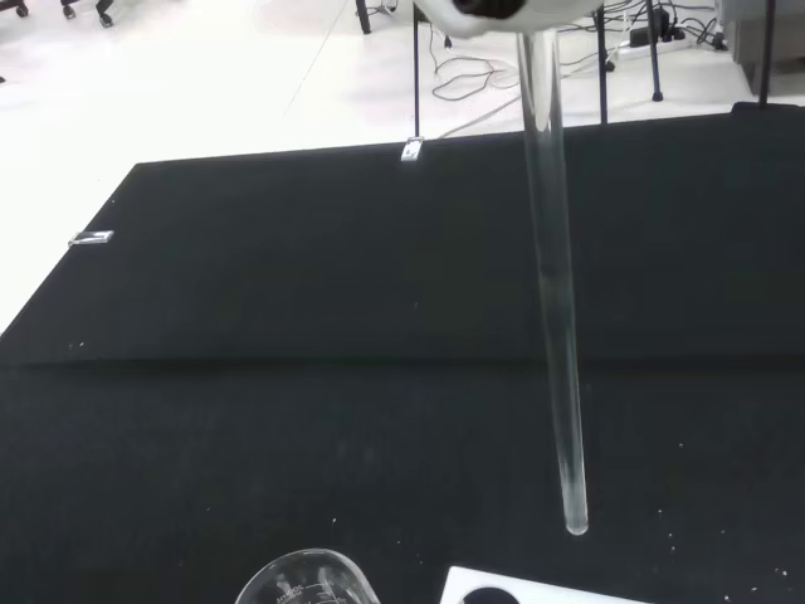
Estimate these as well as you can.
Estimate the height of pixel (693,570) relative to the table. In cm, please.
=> 0.0 centimetres.
